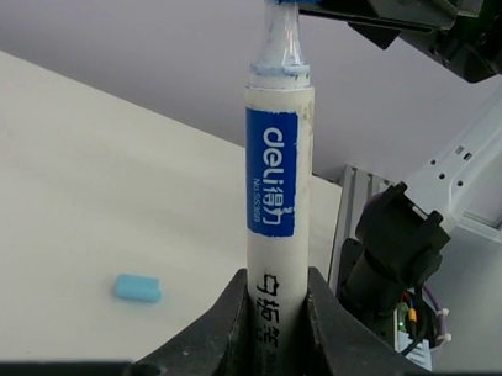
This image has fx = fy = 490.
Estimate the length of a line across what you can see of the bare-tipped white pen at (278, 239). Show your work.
True size ≈ 1.4 cm
Opposite edges: (248, 239), (307, 239)
Size in the image = 307 - 248 = 59 px
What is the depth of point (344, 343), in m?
0.089
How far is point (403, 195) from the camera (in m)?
0.483
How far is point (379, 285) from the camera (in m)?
0.524
